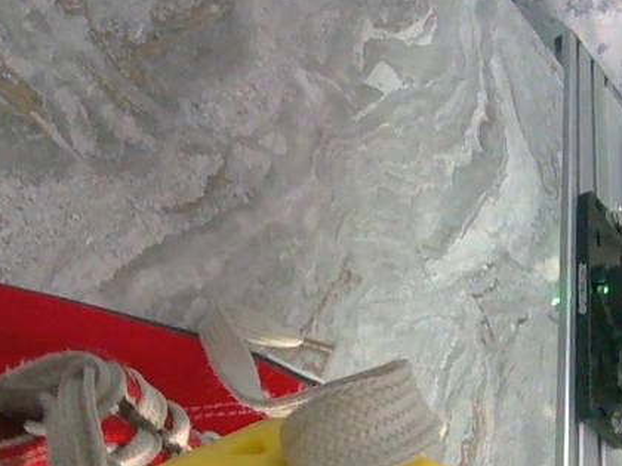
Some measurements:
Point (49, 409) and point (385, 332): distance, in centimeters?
19.4 centimeters
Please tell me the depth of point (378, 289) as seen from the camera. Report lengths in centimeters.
28.9 centimeters
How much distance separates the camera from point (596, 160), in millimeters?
552 millimeters
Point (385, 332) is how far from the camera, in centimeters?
28.3 centimeters
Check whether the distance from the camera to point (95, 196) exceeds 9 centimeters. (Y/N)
Y
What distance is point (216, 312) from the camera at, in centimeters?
21.6 centimeters
